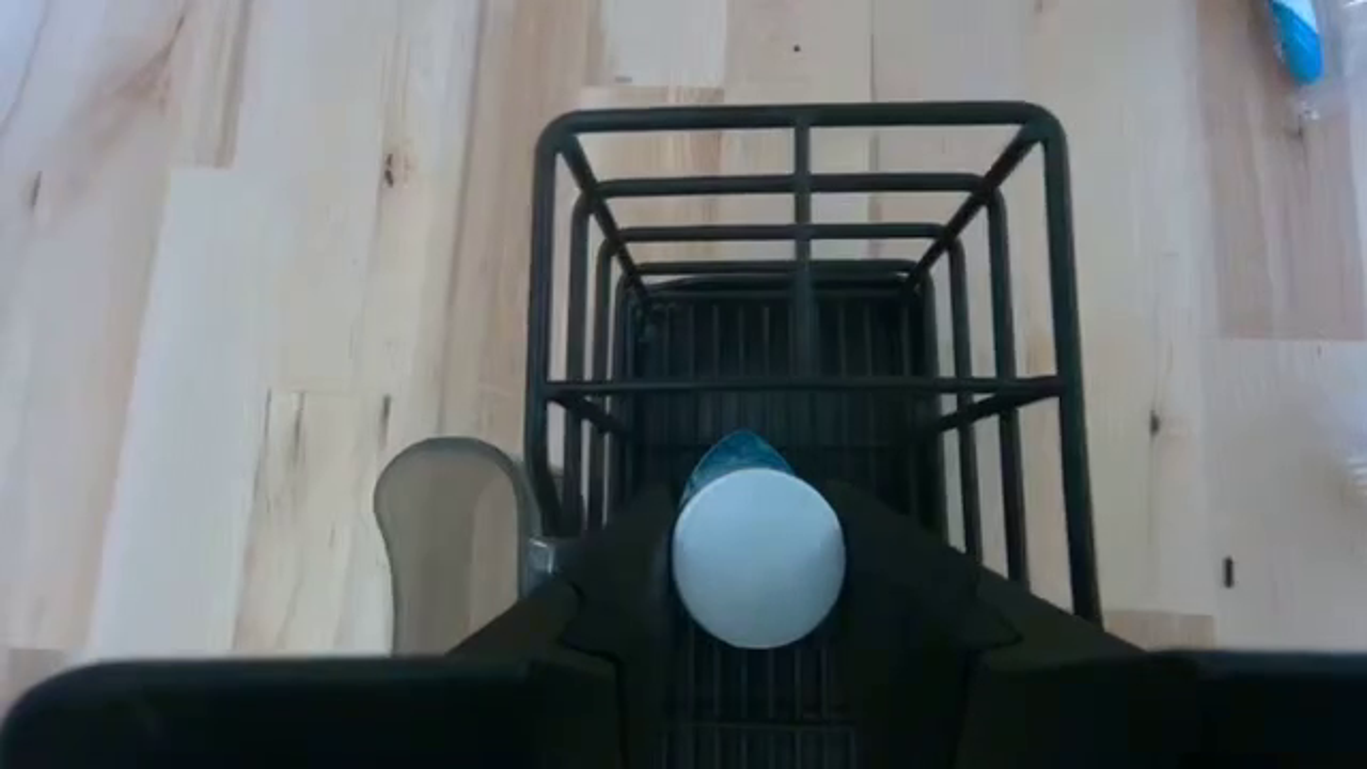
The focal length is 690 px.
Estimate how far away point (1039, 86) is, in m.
0.203
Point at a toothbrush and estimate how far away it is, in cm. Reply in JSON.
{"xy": [1308, 56], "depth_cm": 19.3}
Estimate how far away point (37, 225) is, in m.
0.219
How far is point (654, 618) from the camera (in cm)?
7.2
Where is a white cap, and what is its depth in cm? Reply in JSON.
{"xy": [757, 530], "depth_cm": 8.5}
